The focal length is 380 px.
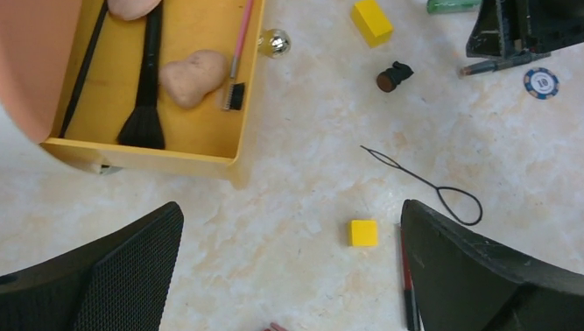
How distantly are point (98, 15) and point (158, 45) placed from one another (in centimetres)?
6.6

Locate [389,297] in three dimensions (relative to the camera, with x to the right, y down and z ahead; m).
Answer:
(0.097, 0.132, 0.380)

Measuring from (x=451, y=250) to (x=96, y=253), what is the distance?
0.091 meters

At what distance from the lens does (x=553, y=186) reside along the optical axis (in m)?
0.410

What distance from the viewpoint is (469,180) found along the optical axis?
1.344 ft

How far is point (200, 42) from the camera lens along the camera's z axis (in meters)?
0.332

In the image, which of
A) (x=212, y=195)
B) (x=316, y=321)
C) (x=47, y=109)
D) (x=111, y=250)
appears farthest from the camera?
(x=212, y=195)

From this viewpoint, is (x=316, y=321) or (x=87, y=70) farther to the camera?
(x=316, y=321)

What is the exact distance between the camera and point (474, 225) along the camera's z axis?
398mm

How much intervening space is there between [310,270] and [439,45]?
303mm

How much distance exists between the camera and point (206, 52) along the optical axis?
29.6 centimetres

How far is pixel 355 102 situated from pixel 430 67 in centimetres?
10.1

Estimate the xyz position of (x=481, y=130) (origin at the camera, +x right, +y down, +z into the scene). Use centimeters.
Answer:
(21.3, -3.9, 42.4)

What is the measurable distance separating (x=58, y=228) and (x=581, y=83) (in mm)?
607

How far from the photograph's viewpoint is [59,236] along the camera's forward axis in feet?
1.266

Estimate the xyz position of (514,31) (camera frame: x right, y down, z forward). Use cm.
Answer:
(18.5, -11.1, 31.0)

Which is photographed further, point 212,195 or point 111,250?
point 212,195

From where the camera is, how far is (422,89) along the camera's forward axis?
0.434 metres

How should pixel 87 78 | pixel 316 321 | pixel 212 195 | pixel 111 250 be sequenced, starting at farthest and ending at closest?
pixel 212 195, pixel 316 321, pixel 87 78, pixel 111 250

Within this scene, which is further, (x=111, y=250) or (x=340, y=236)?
(x=340, y=236)

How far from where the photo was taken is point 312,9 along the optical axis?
457 mm

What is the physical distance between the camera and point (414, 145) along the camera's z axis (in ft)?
1.372

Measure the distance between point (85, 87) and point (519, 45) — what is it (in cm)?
36.0
